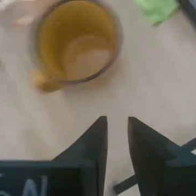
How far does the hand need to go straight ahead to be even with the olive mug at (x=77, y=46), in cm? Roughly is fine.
21 centimetres
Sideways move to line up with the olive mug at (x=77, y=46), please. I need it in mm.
left by 54 millimetres
